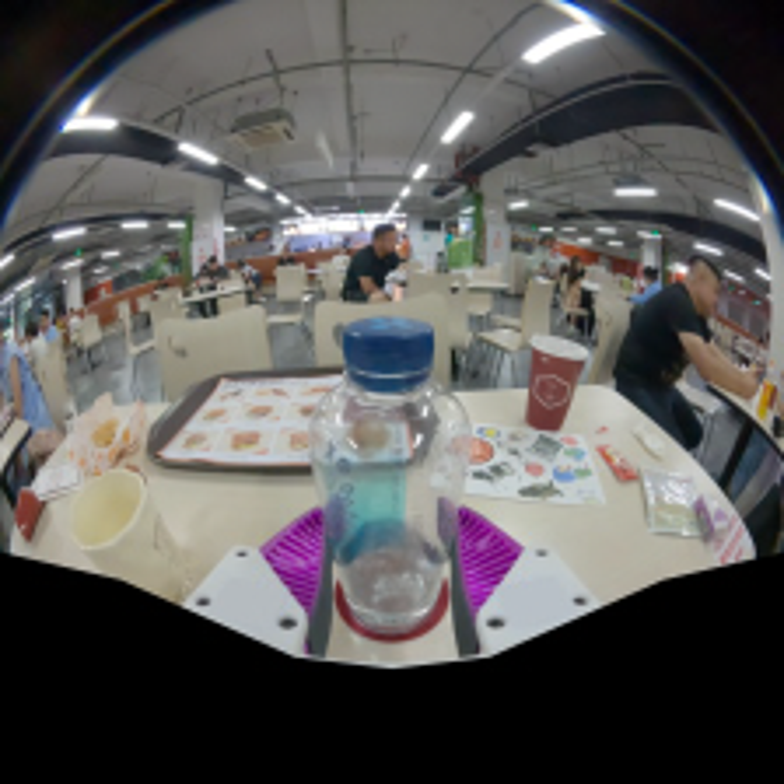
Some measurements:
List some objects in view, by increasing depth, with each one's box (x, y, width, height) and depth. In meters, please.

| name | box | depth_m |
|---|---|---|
| red sauce packet | [595, 444, 45, 39] | 0.346 |
| sticker sheet | [466, 424, 140, 80] | 0.346 |
| red paper cup | [525, 336, 63, 94] | 0.357 |
| brown serving tray | [147, 368, 196, 104] | 0.368 |
| sticker sheet | [158, 374, 185, 92] | 0.421 |
| beige chair | [315, 294, 137, 94] | 0.668 |
| beige chair | [154, 308, 119, 94] | 0.672 |
| beige chair | [584, 294, 46, 91] | 1.073 |
| beige chair | [406, 273, 46, 28] | 1.629 |
| beige chair | [476, 280, 77, 105] | 1.792 |
| beige chair | [217, 290, 31, 25] | 3.001 |

